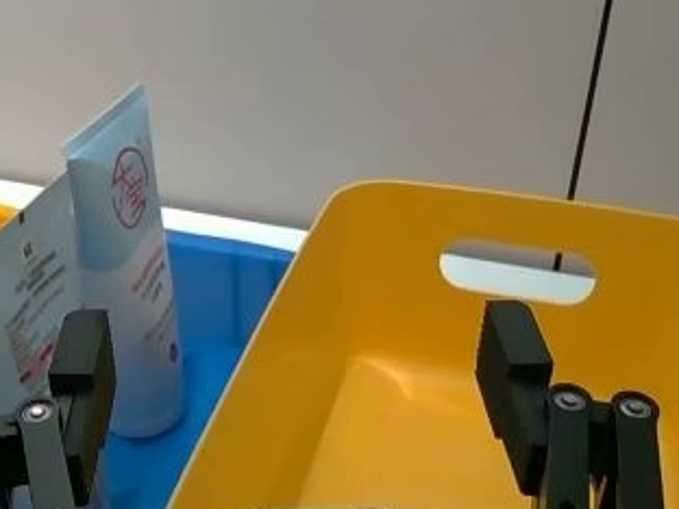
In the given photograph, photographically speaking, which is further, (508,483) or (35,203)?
(508,483)

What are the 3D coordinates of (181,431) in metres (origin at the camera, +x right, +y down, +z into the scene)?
(-0.081, 0.091, 0.436)

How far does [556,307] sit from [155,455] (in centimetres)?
20.8

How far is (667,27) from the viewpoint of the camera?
494mm

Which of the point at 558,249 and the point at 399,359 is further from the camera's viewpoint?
the point at 399,359

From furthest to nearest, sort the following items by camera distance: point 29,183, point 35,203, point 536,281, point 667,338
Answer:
point 29,183
point 536,281
point 667,338
point 35,203

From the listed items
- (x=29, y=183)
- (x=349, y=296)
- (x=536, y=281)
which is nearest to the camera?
(x=349, y=296)

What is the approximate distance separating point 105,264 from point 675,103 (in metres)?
0.35

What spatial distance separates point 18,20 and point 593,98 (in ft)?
1.31

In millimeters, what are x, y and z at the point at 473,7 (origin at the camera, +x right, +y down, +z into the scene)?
(79, -147, 514)

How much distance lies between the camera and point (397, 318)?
482 mm

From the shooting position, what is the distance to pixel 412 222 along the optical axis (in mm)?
431

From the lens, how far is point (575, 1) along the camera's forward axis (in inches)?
19.62

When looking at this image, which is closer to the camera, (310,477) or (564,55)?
(310,477)

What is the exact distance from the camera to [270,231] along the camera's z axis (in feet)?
2.09

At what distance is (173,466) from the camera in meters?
0.42

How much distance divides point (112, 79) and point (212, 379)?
10.08 inches

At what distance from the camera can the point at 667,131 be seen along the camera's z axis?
52.9 centimetres

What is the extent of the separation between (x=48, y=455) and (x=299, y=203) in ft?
1.59

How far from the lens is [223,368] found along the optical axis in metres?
0.48

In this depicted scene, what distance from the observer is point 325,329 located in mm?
448

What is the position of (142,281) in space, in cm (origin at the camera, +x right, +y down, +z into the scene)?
(-9.0, 1.2, 38.7)

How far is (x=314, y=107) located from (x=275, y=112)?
2.9 cm
